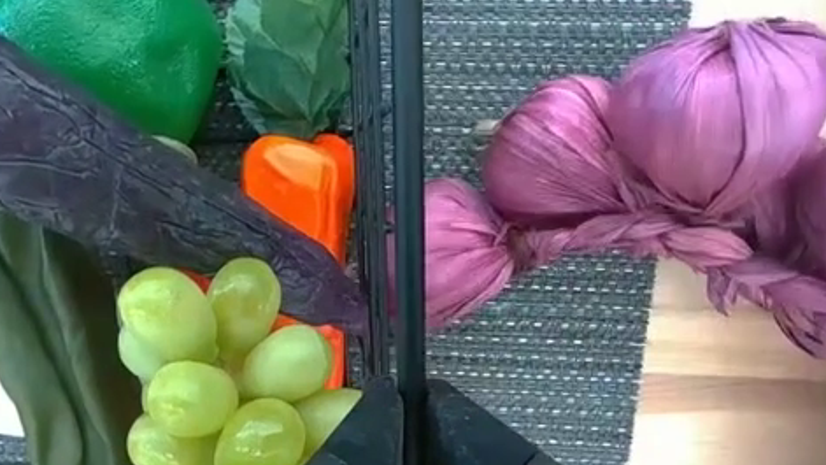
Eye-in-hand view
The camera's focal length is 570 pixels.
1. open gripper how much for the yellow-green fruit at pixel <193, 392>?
The yellow-green fruit at pixel <193, 392> measures 0.019 meters across.
